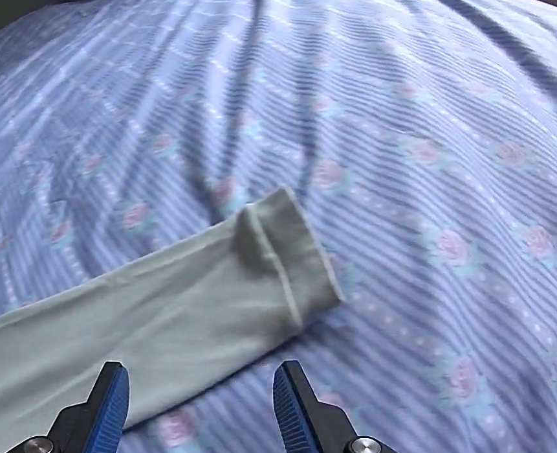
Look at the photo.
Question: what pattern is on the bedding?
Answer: Blue stripes with pink flowers

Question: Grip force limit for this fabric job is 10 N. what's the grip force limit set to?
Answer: 10 N

Question: Need the closer of the spot at pixel x=391, y=111 and the outstretched sleeve near x=92, y=356 to the camera.
Answer: outstretched sleeve near x=92, y=356

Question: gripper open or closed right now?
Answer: It's open, with a gap between the two fingers.

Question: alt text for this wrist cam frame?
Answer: A pale grey-green sleeve lies across striped, floral bedding in front of a two-fingered gripper.

Question: the spot at pixel x=8, y=202 or the spot at pixel x=4, y=59 nearer to camera
Answer: spot at pixel x=8, y=202

